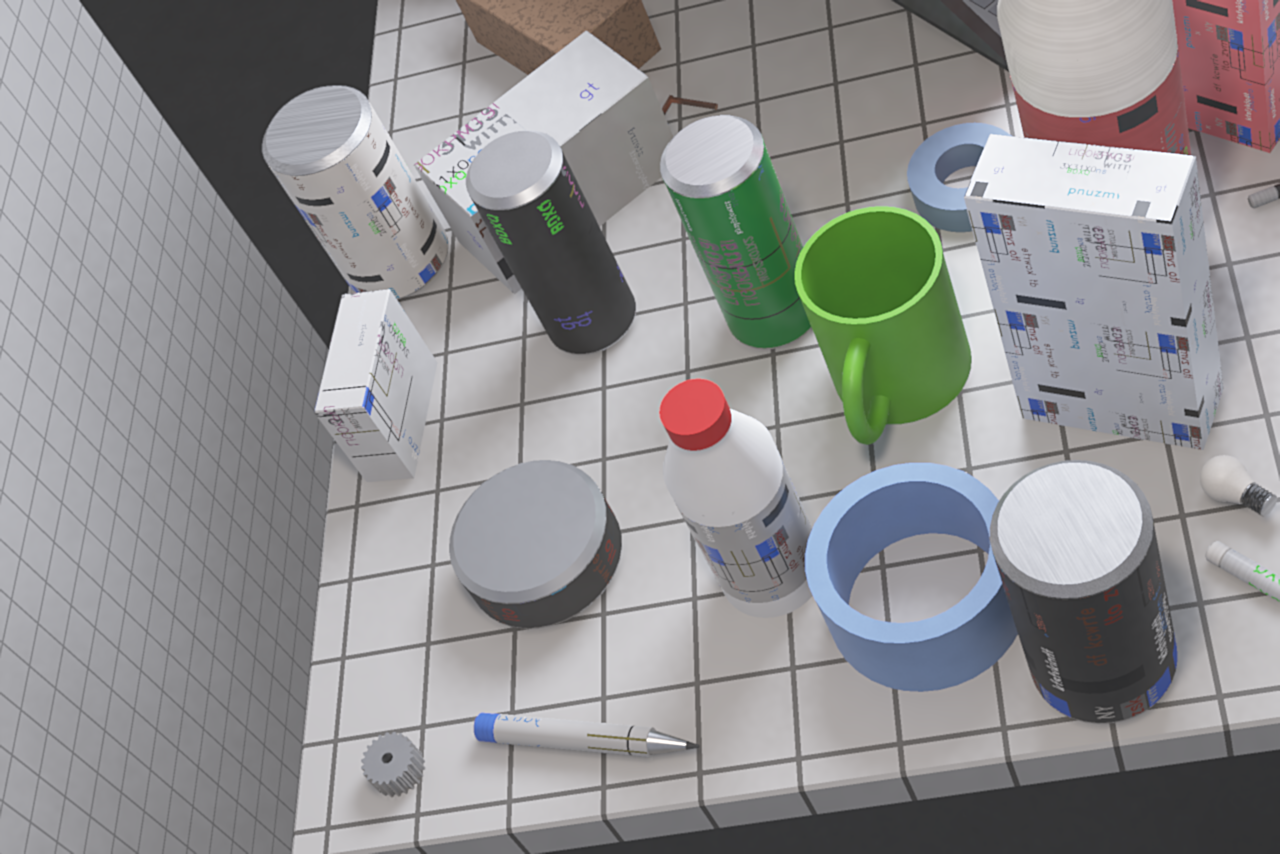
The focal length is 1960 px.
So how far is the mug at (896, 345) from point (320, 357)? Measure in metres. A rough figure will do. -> ~1.17 m
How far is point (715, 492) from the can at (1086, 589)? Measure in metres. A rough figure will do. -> ~0.18 m
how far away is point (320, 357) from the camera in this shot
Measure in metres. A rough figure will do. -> ~2.03 m
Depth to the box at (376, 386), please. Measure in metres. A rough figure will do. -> ~1.04 m
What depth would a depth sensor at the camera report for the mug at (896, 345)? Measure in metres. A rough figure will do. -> ~0.95 m
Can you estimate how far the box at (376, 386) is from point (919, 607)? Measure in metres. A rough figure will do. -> ~0.31 m
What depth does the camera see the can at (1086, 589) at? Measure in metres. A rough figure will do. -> ~0.78 m
